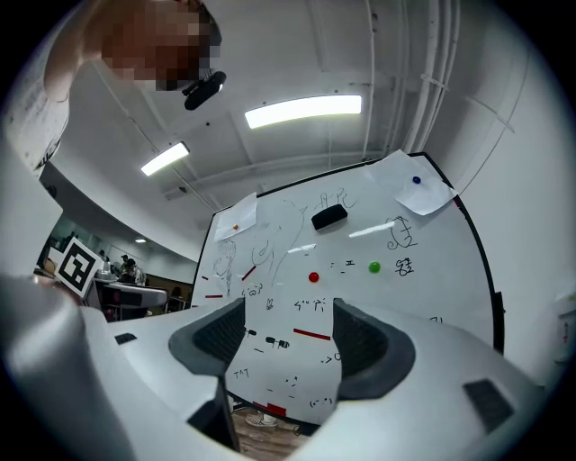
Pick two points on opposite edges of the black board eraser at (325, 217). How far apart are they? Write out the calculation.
True size ≈ 11.2 cm
Endpoints: (312, 223), (344, 209)
Size in the image = √((344 - 312)² + (223 - 209)²) = 35 px
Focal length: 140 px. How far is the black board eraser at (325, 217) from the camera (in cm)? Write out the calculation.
Distance from the camera = focal length · true size / size in the image = 140 · 11.2 / 35 = 44.8 cm
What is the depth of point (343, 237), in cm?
40.3
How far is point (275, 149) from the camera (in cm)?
224.3
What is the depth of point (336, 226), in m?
0.43
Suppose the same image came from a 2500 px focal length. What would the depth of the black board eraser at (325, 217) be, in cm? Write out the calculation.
Distance from the camera = focal length · true size / size in the image = 2500 · 11.2 / 35 = 800.0 cm
